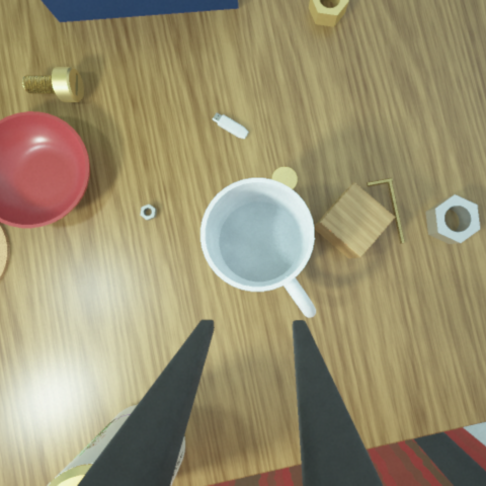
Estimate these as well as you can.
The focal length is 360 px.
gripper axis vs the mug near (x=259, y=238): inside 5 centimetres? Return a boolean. true
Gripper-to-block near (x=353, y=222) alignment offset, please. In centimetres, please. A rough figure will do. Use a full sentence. Centering the claw on the block near (x=353, y=222) means moving it 7 centimetres to the right and 0 centimetres up.
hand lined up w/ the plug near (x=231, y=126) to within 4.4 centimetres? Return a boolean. false
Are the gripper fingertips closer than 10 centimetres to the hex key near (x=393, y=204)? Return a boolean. false
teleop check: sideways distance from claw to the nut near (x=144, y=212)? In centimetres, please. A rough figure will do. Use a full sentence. The side-to-side move that centers the gripper on the nut near (x=144, y=212) is 12 centimetres to the left.
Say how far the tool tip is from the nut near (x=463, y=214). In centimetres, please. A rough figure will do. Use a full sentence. The nut near (x=463, y=214) lies roughly 27 centimetres from the fingertips.
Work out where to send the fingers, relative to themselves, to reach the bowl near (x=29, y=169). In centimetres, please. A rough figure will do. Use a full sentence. The TCP reaches the bowl near (x=29, y=169) after a tool-frame translation of 23 centimetres to the left, 4 centimetres up and 21 centimetres forward.
